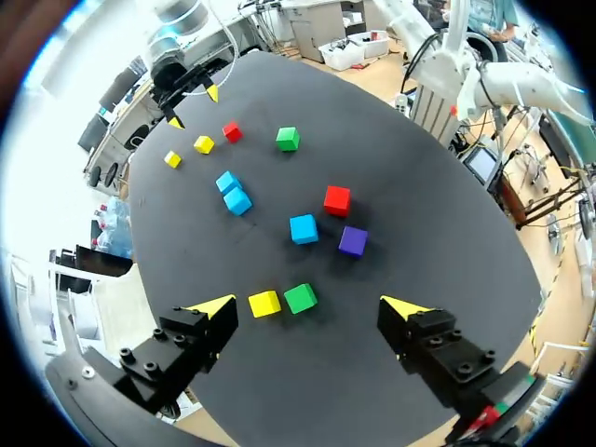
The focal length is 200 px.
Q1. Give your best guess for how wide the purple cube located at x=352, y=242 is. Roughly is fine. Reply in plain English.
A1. A grasp on the purple cube located at x=352, y=242 requires a jaw opening of about 29 mm.

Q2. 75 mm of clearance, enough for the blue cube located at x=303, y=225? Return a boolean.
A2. True

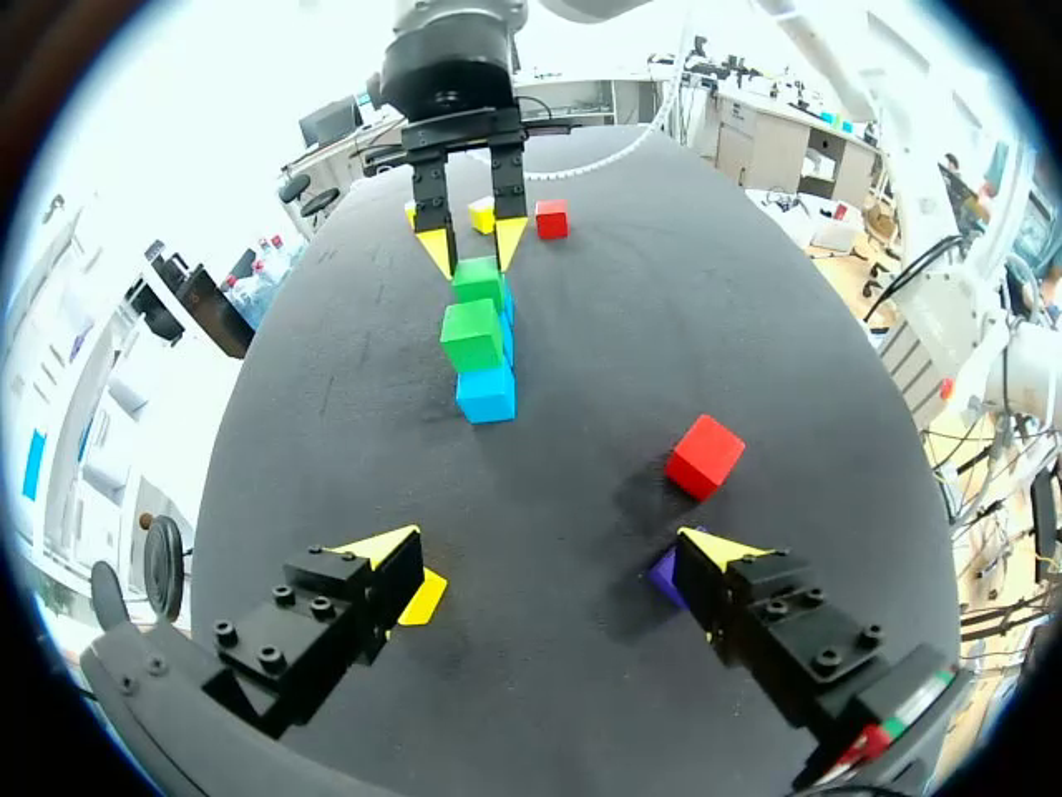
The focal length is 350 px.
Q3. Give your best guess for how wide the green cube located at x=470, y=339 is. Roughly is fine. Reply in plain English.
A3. A grasp on the green cube located at x=470, y=339 requires a jaw opening of about 33 mm.

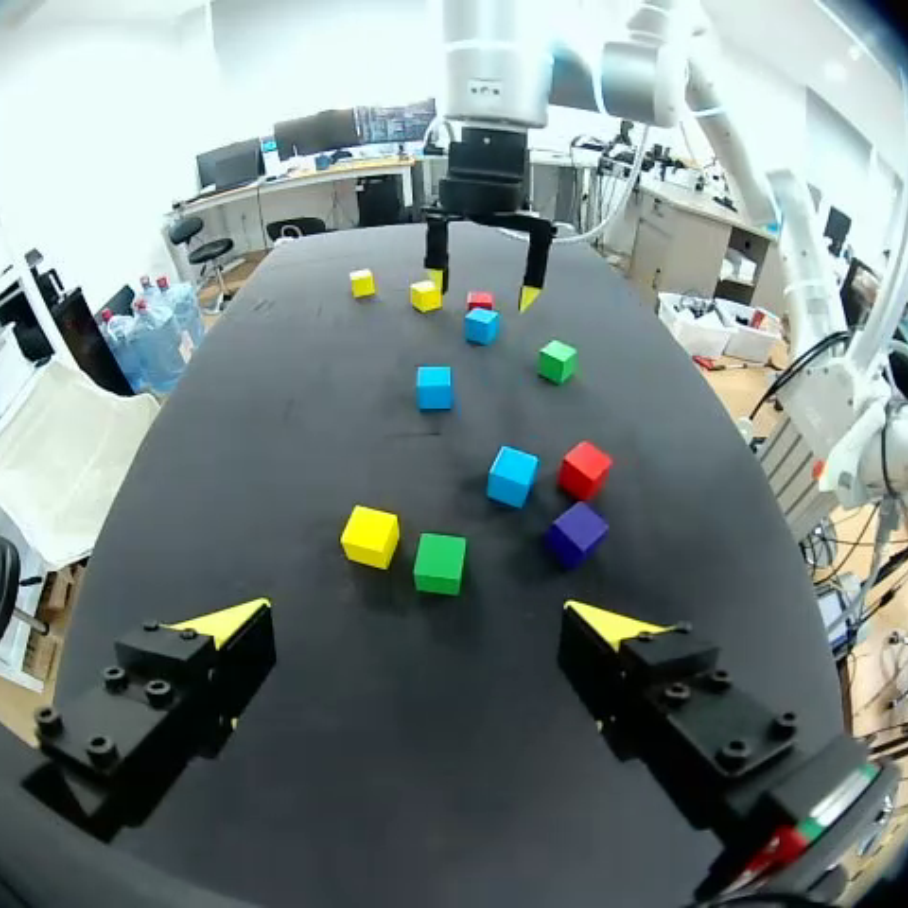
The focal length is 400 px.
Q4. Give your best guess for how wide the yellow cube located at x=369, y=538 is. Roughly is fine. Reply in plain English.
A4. A grasp on the yellow cube located at x=369, y=538 requires a jaw opening of about 36 mm.

